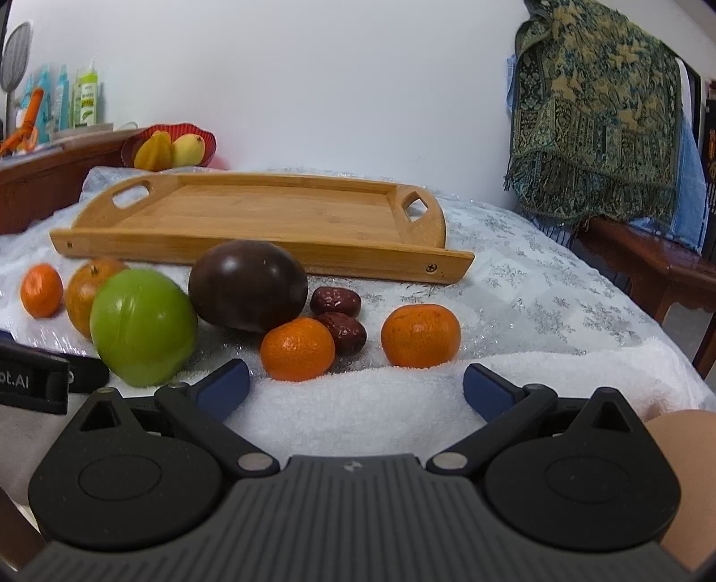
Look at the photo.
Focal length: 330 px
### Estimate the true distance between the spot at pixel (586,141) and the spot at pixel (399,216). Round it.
Roughly 63 cm.

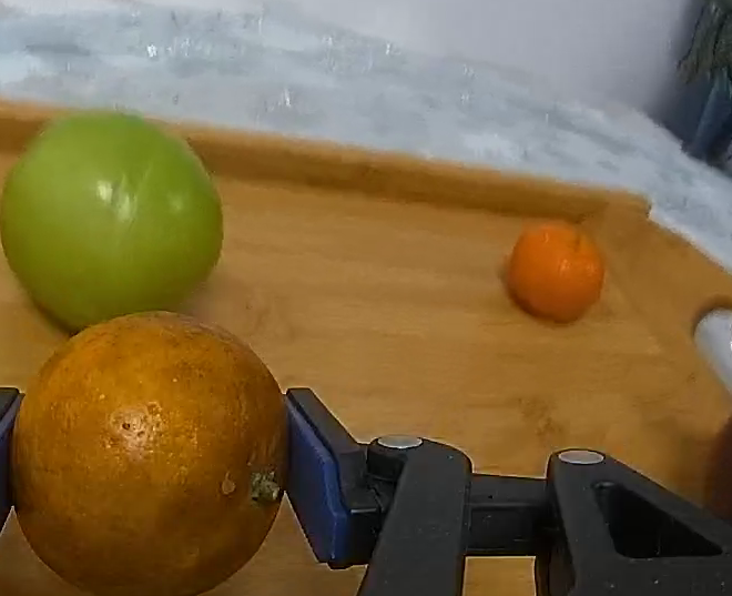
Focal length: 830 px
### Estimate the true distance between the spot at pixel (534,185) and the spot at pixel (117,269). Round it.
Roughly 22 cm.

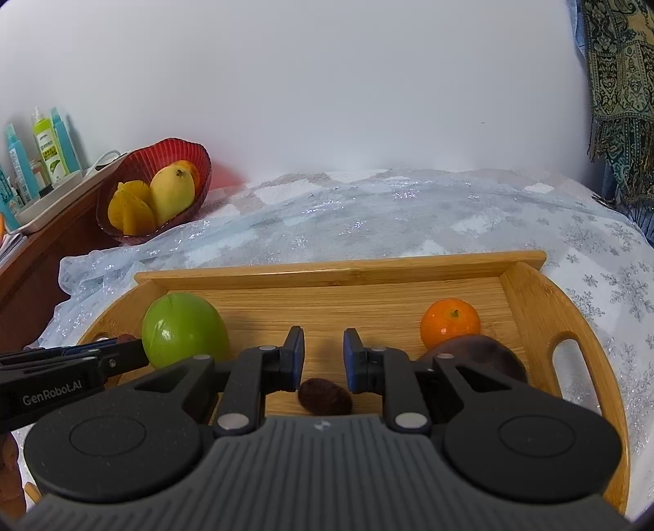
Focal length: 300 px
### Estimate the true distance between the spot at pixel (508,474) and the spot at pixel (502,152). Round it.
Roughly 58 cm.

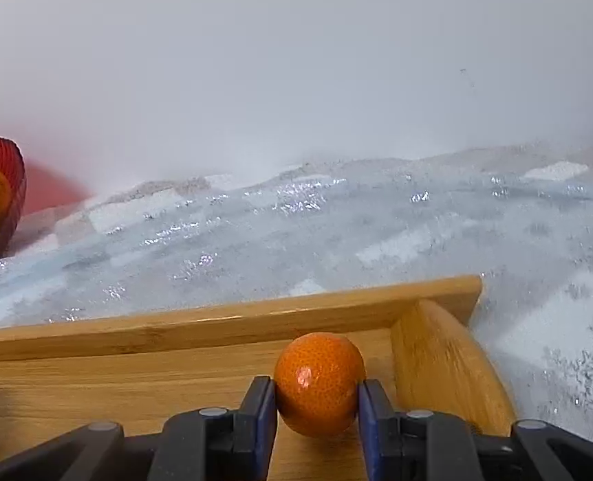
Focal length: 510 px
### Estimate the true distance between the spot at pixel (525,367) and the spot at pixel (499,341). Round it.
Roughly 2 cm.

